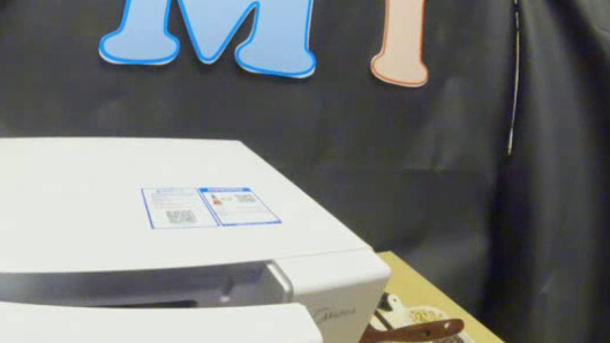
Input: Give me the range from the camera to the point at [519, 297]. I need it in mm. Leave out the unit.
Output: 822
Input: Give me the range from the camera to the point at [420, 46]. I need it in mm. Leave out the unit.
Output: 765
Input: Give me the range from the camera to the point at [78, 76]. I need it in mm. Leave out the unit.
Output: 438
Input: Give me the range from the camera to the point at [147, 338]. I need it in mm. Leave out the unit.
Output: 117
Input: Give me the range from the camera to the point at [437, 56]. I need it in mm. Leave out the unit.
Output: 796
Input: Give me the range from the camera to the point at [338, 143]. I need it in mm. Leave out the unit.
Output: 711
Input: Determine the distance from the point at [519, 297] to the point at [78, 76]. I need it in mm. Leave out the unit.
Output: 1118
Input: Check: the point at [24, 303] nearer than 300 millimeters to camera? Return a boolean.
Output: True
